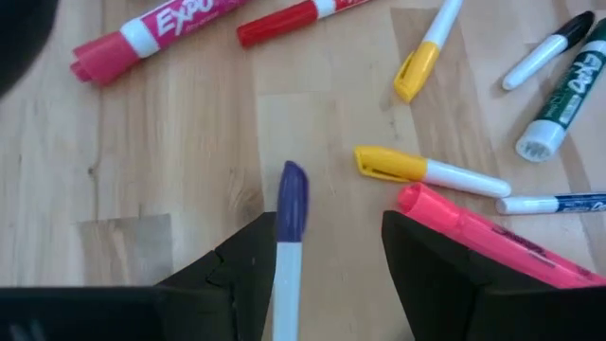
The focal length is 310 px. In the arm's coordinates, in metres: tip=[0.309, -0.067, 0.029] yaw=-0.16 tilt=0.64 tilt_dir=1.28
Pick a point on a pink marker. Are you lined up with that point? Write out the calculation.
Pink marker: at (473, 236)
Going straight down, the gripper lands at: (317, 237)
Offset right in the picture ~ 0.075 m
Offset up in the picture ~ 0.000 m
Picture right, in the arm's axes = (cos(yaw), sin(yaw)) = (cos(-0.16), sin(-0.16)) = (0.987, -0.159)
Picture up, in the arm's axes = (-sin(yaw), cos(yaw)) = (0.159, 0.987)
Move = offset right * picture right + offset up * picture up = 0.075 * (0.987, -0.159) + 0.000 * (0.159, 0.987) = (0.074, -0.012) m
New position = tip + move = (0.309, -0.067) + (0.074, -0.012) = (0.383, -0.079) m
Distance to move = sqrt(0.074**2 + (-0.012)**2) = 0.075 m
Lined up (within 0.02 m)? 0.075 >= 0.02, so no
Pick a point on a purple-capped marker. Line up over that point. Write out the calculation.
Purple-capped marker: at (288, 227)
Going straight down, the gripper lands at: (317, 237)
Offset right in the picture ~ -0.015 m
Offset up in the picture ~ 0.003 m
Picture right, in the arm's axes = (cos(yaw), sin(yaw)) = (cos(-0.16), sin(-0.16)) = (0.987, -0.159)
Picture up, in the arm's axes = (-sin(yaw), cos(yaw)) = (0.159, 0.987)
Move = offset right * picture right + offset up * picture up = -0.015 * (0.987, -0.159) + 0.003 * (0.159, 0.987) = (-0.014, 0.005) m
New position = tip + move = (0.309, -0.067) + (-0.014, 0.005) = (0.295, -0.062) m
Distance to move = sqrt((-0.014)**2 + 0.005**2) = 0.015 m
Lined up already (within 0.02 m)? 0.015 < 0.02, so yes
